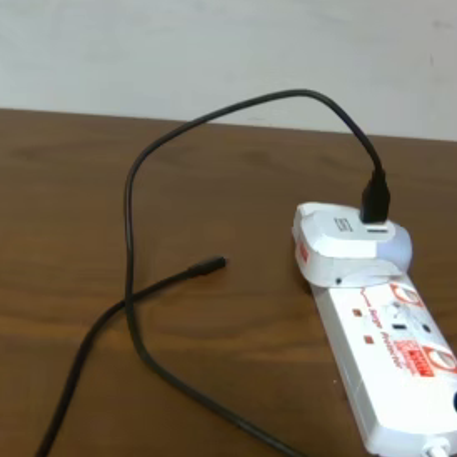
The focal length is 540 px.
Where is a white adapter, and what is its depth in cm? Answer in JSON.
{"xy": [341, 241], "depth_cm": 34.5}
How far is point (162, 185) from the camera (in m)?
0.50
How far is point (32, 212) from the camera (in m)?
0.45
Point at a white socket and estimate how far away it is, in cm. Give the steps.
Pixel: (397, 342)
Opposite edges: (345, 384), (449, 349)
Apparent span = sqrt((449 - 345)^2 + (384 - 349)^2) = 110 px
True span: about 6.2 cm
Depth = focal length * true span / apparent span = 540 * 6.2 / 110 = 30.4 cm
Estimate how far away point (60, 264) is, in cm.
38.9
